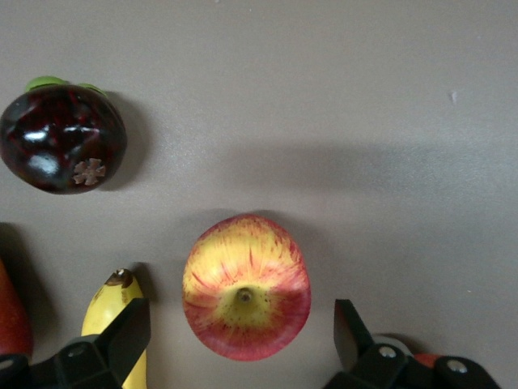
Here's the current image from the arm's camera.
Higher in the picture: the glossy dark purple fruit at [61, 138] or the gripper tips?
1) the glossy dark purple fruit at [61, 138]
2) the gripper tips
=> 1) the glossy dark purple fruit at [61, 138]
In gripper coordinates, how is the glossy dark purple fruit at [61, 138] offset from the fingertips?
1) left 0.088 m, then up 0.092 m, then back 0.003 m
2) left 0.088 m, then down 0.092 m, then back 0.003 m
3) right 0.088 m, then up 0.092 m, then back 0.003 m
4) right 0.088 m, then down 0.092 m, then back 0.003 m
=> 1) left 0.088 m, then up 0.092 m, then back 0.003 m
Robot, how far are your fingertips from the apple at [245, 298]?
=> 0.016 m
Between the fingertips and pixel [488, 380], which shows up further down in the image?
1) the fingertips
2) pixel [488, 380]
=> 2) pixel [488, 380]
